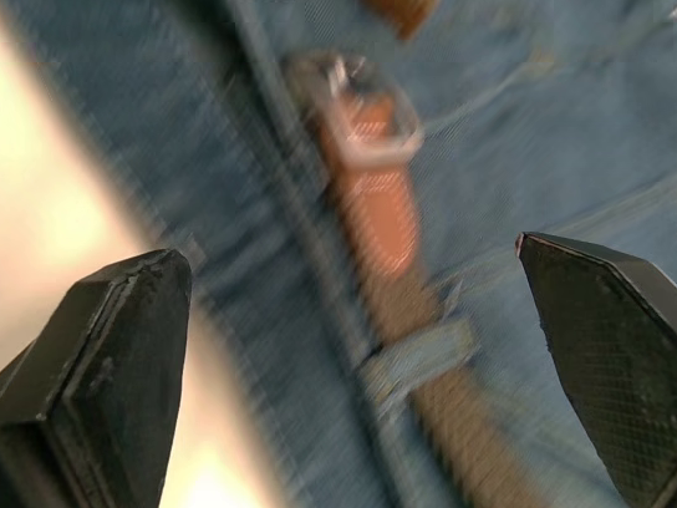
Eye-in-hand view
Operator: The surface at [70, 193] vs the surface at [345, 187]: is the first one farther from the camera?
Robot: No.
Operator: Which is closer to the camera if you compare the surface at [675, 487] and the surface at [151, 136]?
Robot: The surface at [675, 487].
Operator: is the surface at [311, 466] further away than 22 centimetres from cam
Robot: No.
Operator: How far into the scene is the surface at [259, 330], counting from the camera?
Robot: 12.4 centimetres.
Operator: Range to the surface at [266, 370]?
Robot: 12.3 centimetres.
